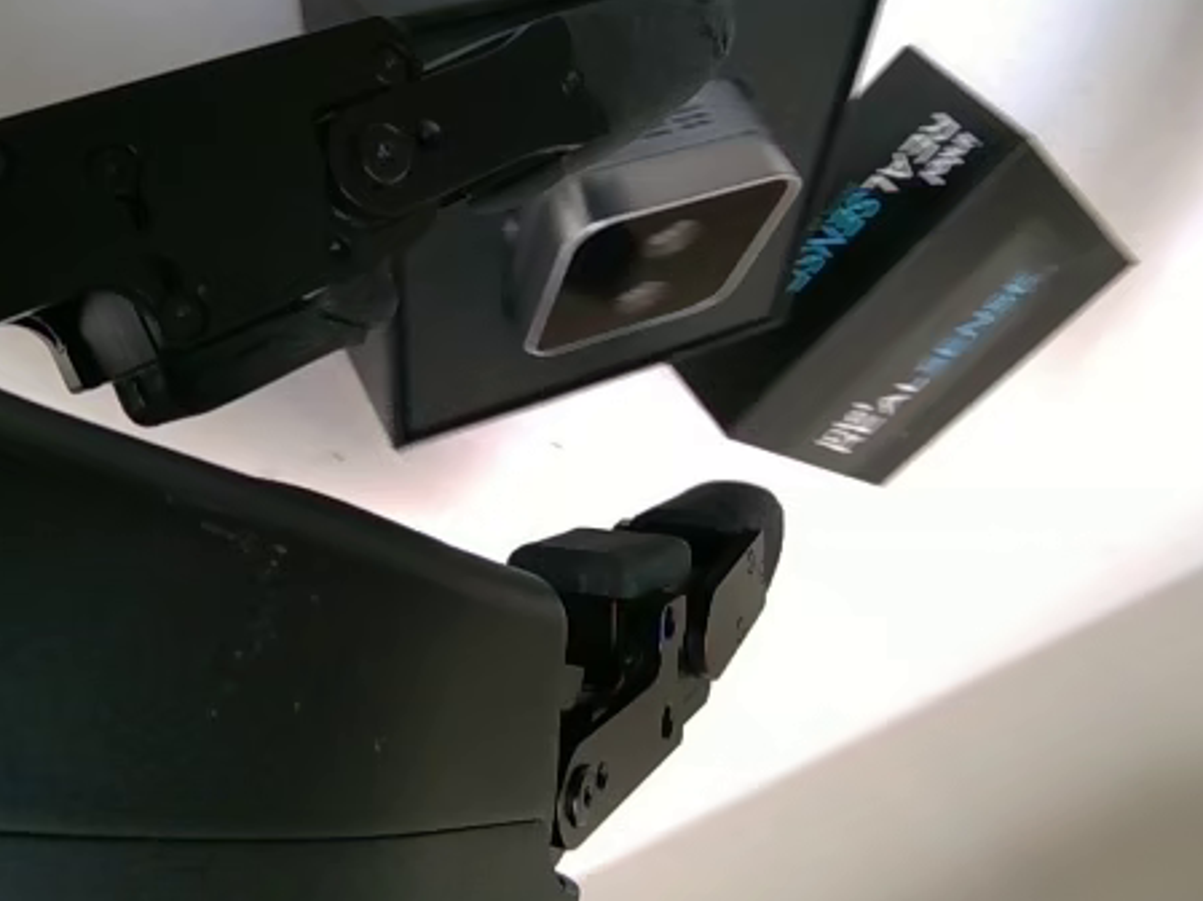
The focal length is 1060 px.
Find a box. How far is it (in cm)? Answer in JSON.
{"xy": [949, 250], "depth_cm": 23.2}
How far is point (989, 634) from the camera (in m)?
0.691
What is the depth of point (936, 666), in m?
0.691
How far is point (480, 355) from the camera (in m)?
0.187
